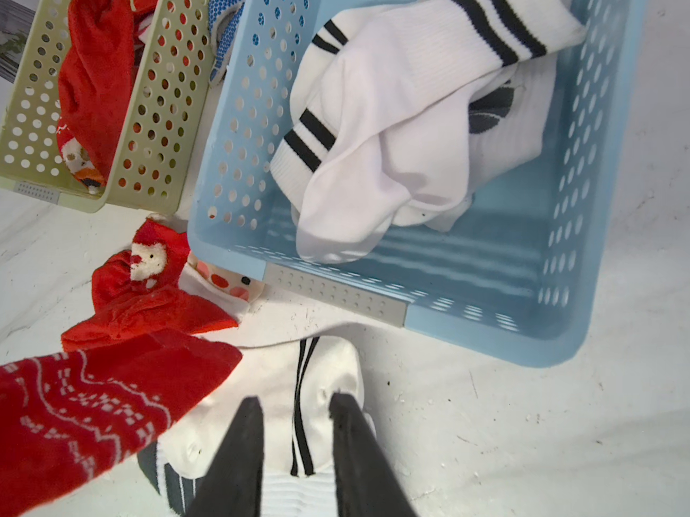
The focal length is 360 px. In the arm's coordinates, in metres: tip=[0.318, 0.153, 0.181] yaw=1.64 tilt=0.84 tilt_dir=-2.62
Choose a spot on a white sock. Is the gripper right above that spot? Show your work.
White sock: at (450, 38)
Where the gripper would land: (406, 357)
Gap right in the image ≈ 0.049 m
Gap up in the image ≈ 0.174 m
Image right, in the arm's axes = (cos(yaw), sin(yaw)) = (cos(1.64), sin(1.64)) = (-0.069, 0.998)
Image up, in the arm's axes = (-sin(yaw), cos(yaw)) = (-0.998, -0.069)
Move = gap right × image right + gap up × image up = 0.049 × (-0.069, 0.998) + 0.174 × (-0.998, -0.069) = (-0.177, 0.037) m
New position = tip + move = (0.318, 0.153) + (-0.177, 0.037) = (0.141, 0.190) m
Distance to move = √((-0.177)² + 0.037²) = 0.181 m
Lined up (within 0.02 m)? 0.181 ≥ 0.02, so no
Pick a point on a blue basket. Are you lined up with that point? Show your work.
Blue basket: at (492, 286)
Where the gripper would land: (406, 357)
Gap right in the image ≈ 0.056 m
Gap up in the image ≈ 0.041 m
Image right, in the arm's axes = (cos(yaw), sin(yaw)) = (cos(1.64), sin(1.64)) = (-0.069, 0.998)
Image up, in the arm's axes = (-sin(yaw), cos(yaw)) = (-0.998, -0.069)
Move = gap right × image right + gap up × image up = 0.056 × (-0.069, 0.998) + 0.041 × (-0.998, -0.069) = (-0.045, 0.053) m
New position = tip + move = (0.318, 0.153) + (-0.045, 0.053) = (0.273, 0.206) m
Distance to move = √((-0.045)² + 0.053²) = 0.070 m
Lined up (within 0.02 m)? 0.070 ≥ 0.02, so no
